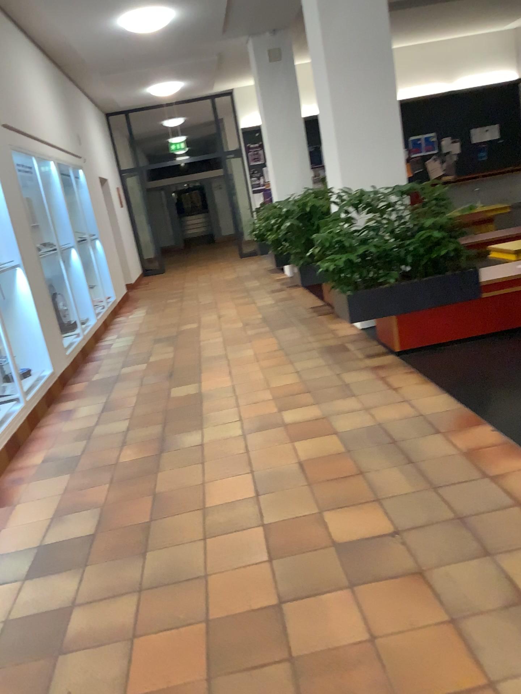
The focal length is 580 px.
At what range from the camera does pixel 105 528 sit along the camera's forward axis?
2.65 metres

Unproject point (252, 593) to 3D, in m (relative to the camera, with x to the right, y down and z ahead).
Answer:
(-0.02, 0.90, 2.05)

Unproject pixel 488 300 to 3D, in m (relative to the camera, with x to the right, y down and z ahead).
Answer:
(1.68, -0.28, 4.23)

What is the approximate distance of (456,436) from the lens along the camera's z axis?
114 inches

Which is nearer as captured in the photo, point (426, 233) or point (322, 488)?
point (322, 488)

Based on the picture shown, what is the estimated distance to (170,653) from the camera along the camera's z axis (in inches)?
72.4

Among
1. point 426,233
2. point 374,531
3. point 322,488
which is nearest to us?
point 374,531

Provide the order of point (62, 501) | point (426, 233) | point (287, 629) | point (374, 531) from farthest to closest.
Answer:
point (426, 233) → point (62, 501) → point (374, 531) → point (287, 629)

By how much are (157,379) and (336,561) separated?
2972mm

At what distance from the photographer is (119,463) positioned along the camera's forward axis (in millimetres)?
3336

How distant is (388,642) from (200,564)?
824mm

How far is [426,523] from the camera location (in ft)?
7.39

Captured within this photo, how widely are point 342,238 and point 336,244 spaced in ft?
0.23

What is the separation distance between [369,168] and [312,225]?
639mm

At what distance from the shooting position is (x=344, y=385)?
391 cm

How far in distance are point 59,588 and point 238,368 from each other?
2.59 meters

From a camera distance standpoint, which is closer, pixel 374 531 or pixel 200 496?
pixel 374 531

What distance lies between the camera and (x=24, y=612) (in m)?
2.18

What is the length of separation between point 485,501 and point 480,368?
1608mm

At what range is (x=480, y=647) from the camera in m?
1.65

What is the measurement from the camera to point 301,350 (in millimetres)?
4848

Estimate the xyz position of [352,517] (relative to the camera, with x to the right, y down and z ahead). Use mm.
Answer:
(385, 735, 2381)

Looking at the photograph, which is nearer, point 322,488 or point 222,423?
point 322,488
